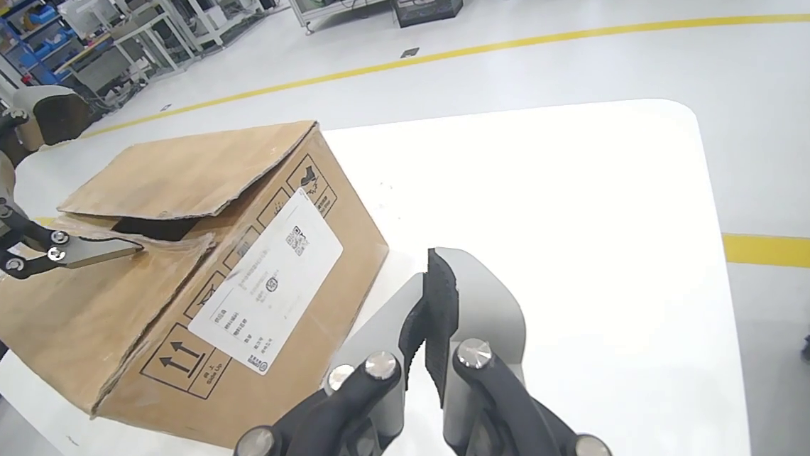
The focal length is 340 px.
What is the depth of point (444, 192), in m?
0.423
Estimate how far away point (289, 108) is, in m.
2.230
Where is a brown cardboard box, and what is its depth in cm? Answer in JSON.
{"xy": [105, 331], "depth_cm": 19.9}
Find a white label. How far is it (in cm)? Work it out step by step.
Pixel: (250, 315)
Opposite edges: (225, 351), (324, 220)
Size in pixels = √((324 − 225)² + (351 − 220)²) = 164 px
True size ≈ 12.5 cm
Distance from the camera = focal length × true size / size in pixels = 340 × 12.5 / 164 = 25.9 cm
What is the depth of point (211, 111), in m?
2.680
